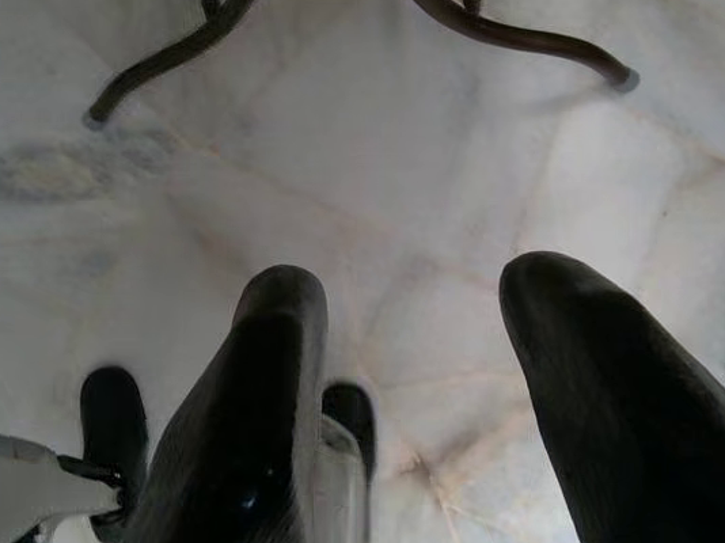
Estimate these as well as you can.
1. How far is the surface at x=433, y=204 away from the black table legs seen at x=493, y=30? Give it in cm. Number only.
19.9
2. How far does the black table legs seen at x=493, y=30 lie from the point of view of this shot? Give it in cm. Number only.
49.8
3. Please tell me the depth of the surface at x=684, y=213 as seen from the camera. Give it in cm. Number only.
62.2
